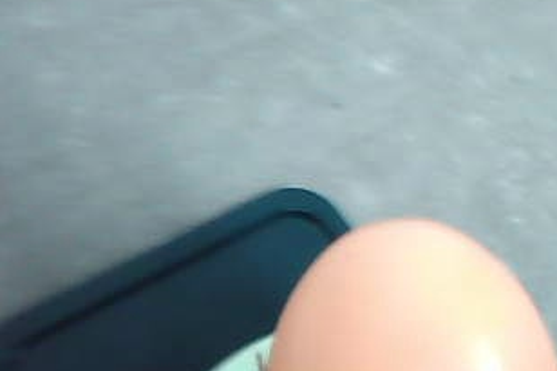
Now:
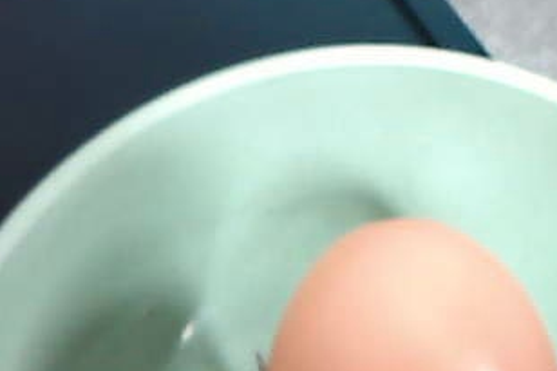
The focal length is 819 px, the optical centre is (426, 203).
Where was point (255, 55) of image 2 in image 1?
hidden
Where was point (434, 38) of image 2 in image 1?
hidden
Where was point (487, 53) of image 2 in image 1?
hidden
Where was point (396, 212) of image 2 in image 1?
out of view
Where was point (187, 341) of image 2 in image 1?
out of view
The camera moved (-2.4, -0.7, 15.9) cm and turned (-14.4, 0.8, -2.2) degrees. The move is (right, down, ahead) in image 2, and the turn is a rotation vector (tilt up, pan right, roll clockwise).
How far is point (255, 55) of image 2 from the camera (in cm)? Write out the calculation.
Same point in image 1: hidden, so can't triangulate
Depth ≈ 19.8 cm
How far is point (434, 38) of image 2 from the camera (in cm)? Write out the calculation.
Same point in image 1: hidden, so can't triangulate
Depth ≈ 20.8 cm
